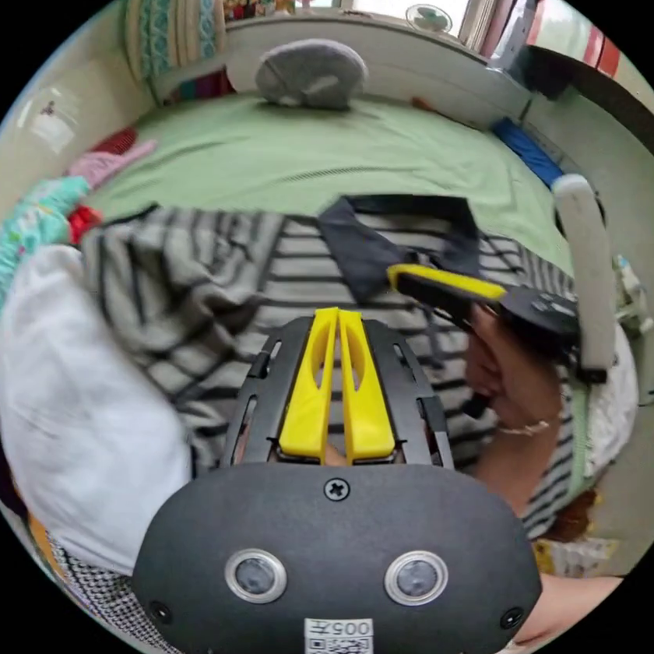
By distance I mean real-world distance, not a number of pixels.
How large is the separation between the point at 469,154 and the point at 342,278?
0.820m

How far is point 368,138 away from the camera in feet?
1.697

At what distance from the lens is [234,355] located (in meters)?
0.226

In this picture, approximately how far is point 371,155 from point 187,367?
0.621 metres

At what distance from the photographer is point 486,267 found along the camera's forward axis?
0.326 metres

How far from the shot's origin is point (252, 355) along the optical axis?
0.235 metres

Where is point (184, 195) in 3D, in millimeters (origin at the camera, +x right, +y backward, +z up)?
(-314, -365, 278)

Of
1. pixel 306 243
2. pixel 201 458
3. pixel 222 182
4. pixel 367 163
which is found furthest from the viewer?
pixel 367 163

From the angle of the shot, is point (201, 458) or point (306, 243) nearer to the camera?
point (201, 458)

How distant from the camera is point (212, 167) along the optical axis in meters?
0.406

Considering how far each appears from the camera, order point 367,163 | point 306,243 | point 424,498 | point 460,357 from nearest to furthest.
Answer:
point 424,498, point 460,357, point 306,243, point 367,163

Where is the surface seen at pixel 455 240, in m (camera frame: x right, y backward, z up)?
(0.229, -0.333, 0.157)

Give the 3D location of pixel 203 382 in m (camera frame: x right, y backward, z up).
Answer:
(-0.124, -0.197, -0.056)

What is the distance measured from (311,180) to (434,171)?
0.360 meters

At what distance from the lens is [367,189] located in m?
0.392

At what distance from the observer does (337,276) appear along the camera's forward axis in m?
0.301

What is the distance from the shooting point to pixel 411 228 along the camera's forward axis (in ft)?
1.084

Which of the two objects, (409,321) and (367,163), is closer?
(409,321)

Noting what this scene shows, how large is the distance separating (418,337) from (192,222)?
0.372 meters

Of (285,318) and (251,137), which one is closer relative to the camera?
(285,318)

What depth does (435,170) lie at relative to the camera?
469 mm

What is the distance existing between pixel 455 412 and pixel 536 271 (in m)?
0.376

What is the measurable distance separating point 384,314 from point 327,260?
4.42 inches
